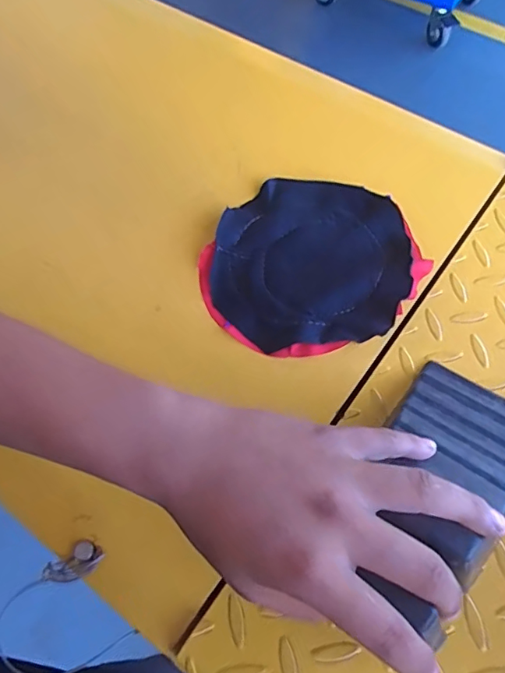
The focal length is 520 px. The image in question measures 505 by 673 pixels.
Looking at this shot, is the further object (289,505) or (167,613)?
(167,613)

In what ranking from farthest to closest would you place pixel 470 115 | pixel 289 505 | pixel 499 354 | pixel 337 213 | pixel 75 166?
pixel 470 115
pixel 75 166
pixel 337 213
pixel 499 354
pixel 289 505

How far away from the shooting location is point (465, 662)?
0.296 m

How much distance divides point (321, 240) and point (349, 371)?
0.114m

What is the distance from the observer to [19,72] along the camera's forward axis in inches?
44.92

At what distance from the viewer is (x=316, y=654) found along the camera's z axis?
0.300m

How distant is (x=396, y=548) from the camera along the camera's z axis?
0.775ft

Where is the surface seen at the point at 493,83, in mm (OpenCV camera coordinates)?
(1031, -1081, 2240)

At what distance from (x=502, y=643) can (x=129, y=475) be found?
0.233m

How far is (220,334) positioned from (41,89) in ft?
3.336

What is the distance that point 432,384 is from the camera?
0.360 metres

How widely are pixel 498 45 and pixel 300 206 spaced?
7.447 feet

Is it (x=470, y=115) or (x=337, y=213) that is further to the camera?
(x=470, y=115)

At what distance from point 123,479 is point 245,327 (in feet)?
0.573

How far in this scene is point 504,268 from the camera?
418 mm

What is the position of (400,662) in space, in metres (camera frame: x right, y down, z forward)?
(0.063, 0.140, 0.225)

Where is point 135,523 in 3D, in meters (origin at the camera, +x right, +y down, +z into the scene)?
(-0.075, 0.120, 0.336)

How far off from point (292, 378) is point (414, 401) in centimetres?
8.7

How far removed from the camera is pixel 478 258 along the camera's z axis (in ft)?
1.390

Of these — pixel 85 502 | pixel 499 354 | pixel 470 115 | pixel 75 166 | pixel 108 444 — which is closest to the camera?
pixel 108 444

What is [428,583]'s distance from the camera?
234mm

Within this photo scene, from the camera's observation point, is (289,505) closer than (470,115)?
Yes

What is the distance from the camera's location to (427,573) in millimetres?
234
